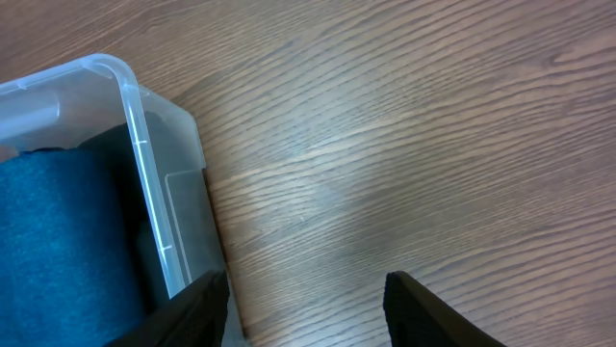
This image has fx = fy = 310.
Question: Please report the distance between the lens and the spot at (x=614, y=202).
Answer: Maybe 31.4 centimeters.

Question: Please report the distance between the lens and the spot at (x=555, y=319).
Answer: Maybe 32.4 centimeters.

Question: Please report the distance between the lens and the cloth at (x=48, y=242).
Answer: Maybe 23.3 centimeters.

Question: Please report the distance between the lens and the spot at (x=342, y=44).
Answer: Maybe 34.4 centimeters.

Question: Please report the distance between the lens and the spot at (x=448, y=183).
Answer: Maybe 33.4 centimeters.

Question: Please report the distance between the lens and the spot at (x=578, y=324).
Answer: Maybe 32.2 centimeters.

